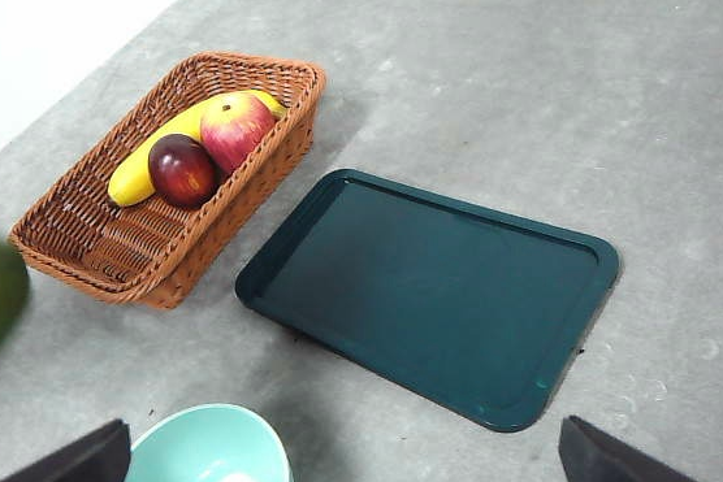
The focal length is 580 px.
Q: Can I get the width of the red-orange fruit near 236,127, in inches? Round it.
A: 3 inches
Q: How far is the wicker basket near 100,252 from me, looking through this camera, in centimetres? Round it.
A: 57 centimetres
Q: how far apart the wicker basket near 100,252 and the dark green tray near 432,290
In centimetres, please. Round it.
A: 33 centimetres
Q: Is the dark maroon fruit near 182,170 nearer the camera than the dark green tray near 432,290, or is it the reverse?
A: the dark green tray
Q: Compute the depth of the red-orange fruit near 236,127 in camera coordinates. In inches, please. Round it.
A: 20 inches
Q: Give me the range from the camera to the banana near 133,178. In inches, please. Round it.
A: 22 inches
